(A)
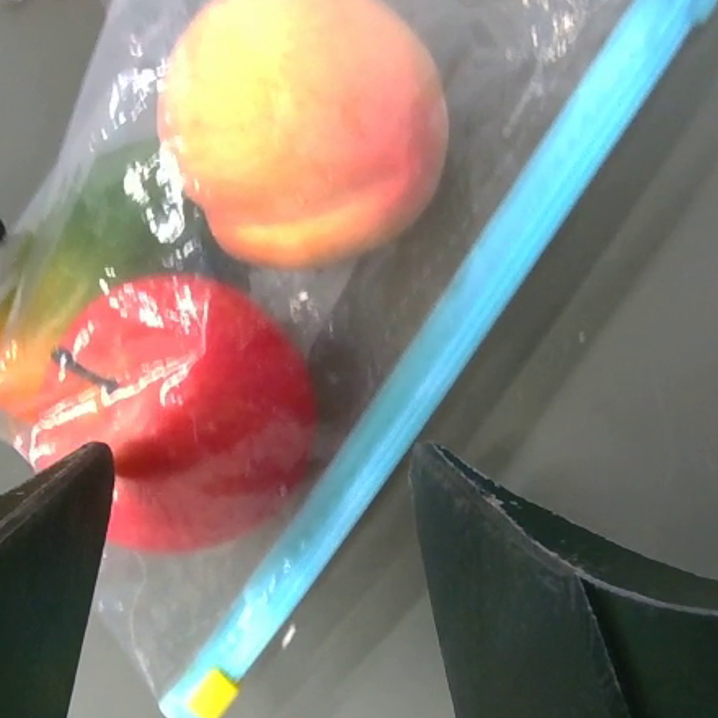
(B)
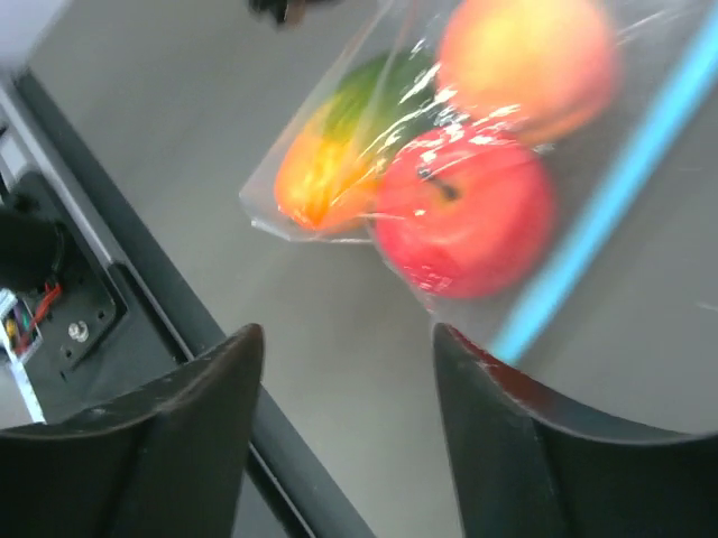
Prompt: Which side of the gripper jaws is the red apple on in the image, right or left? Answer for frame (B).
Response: right

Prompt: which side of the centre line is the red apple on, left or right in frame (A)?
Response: left

